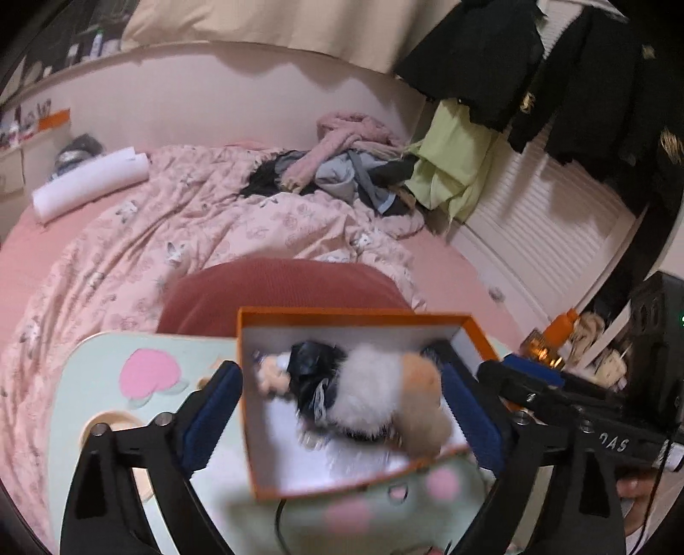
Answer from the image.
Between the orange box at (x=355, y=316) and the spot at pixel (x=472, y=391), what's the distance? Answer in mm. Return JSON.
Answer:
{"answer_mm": 141}
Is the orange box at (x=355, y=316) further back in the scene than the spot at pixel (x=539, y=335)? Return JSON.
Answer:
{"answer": false}
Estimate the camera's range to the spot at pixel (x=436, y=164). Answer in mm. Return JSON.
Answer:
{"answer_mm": 871}
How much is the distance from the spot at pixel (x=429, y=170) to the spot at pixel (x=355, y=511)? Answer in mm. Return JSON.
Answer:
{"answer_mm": 1103}
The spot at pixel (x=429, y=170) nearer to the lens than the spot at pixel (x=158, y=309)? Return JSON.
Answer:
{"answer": false}
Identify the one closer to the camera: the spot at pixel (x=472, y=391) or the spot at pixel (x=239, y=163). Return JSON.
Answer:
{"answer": "spot at pixel (x=472, y=391)"}
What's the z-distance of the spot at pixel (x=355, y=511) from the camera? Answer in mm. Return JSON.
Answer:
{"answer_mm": 147}
